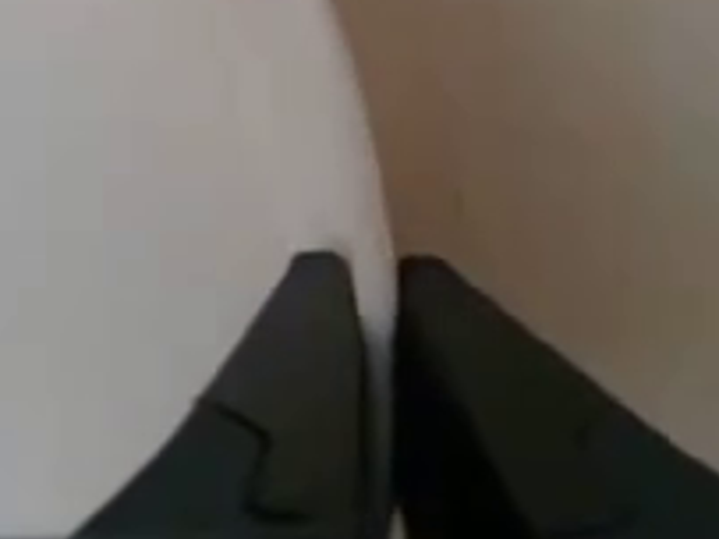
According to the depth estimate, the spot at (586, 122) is 128 millimeters from the camera.
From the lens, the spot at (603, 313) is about 132 millimeters away.
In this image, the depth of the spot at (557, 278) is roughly 132 millimeters.
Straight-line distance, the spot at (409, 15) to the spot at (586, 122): 23 millimeters.
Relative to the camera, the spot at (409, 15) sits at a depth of 127 millimeters.
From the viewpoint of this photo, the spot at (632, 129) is 127 millimeters away.
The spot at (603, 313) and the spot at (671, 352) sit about 8 millimeters from each other.
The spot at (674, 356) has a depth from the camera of 132 millimeters.
